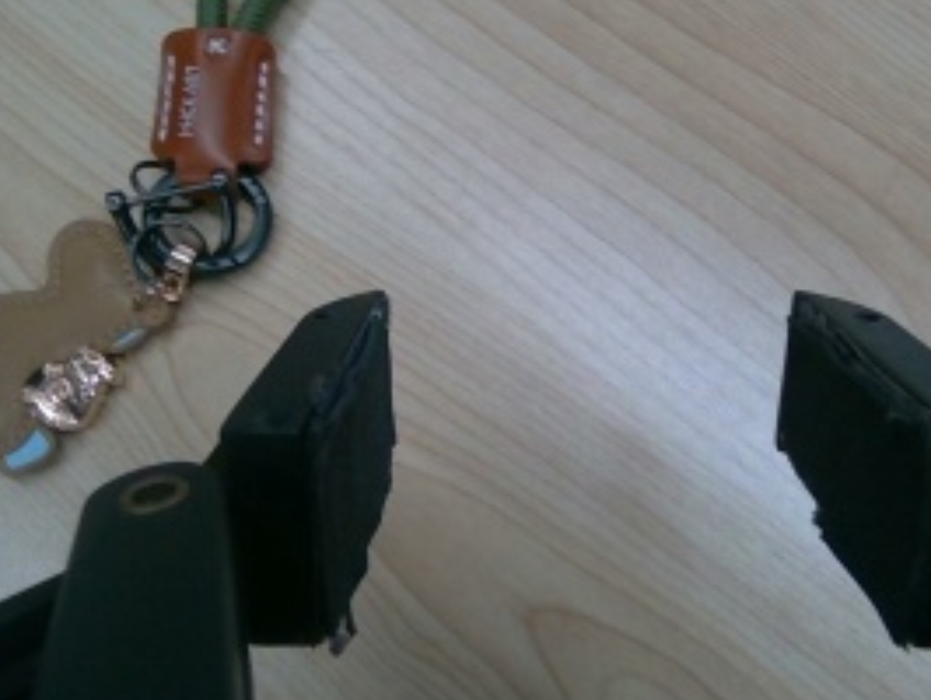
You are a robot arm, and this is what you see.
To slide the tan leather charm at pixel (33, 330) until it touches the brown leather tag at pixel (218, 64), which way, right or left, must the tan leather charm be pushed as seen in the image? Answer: right
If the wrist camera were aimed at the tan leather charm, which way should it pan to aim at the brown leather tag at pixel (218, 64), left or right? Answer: right
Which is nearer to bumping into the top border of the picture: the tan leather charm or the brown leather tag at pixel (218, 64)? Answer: the brown leather tag
